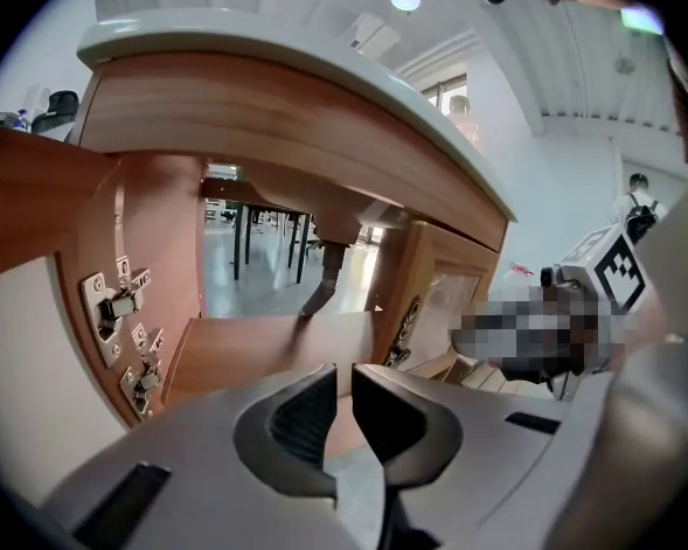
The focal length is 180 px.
Give me the depth of the spot at (278, 124). [centimeters] -> 8 centimeters.
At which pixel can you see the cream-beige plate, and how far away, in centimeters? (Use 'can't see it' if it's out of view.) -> can't see it
At which pixel can you see a wooden cabinet, and how far away, in centimeters? (Use 'can't see it' if it's out of view.) -> (280, 127), 8 centimeters
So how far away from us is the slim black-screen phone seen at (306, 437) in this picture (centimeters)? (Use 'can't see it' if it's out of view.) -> can't see it
